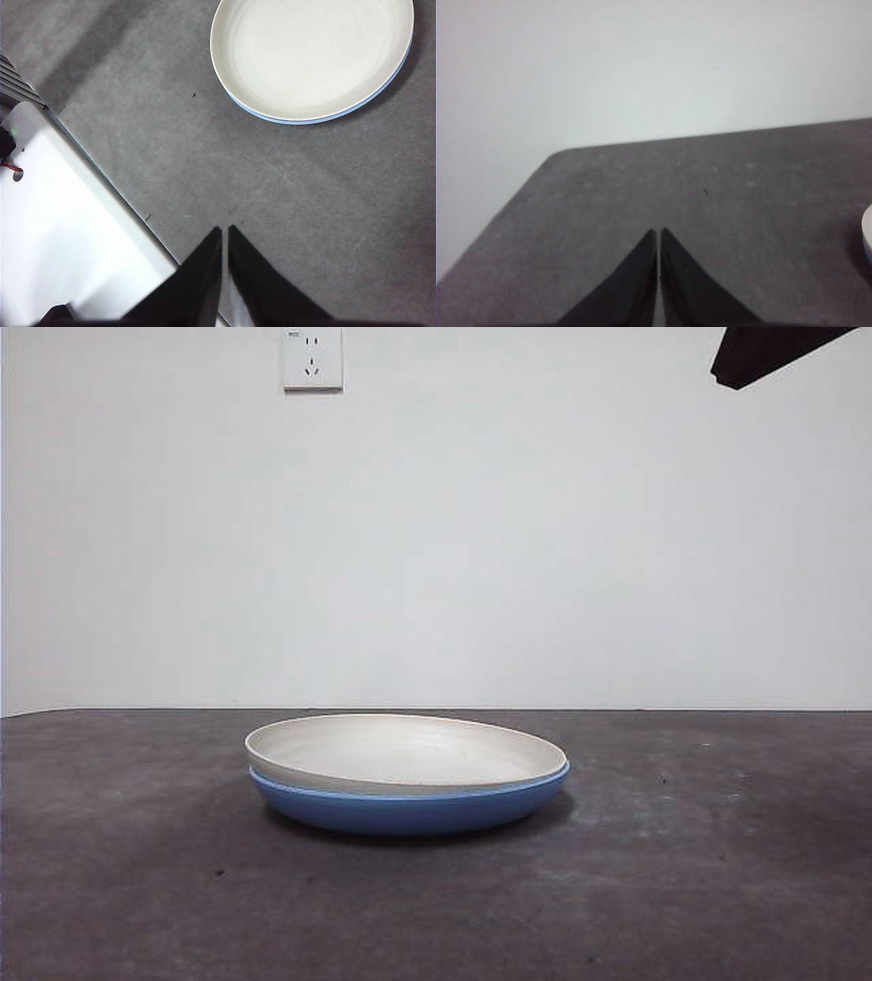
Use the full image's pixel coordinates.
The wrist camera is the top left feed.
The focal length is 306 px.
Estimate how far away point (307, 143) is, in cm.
31.9
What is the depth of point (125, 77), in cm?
42.2
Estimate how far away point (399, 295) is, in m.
0.261
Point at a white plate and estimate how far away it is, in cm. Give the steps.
Pixel: (313, 55)
Edges: (212, 62), (403, 62)
Span in the image = 403 − 212 = 191 px
True span ≈ 18.9 cm
Distance from the camera = focal length × true span ÷ span in the image = 306 × 18.9 ÷ 191 = 30.3 cm
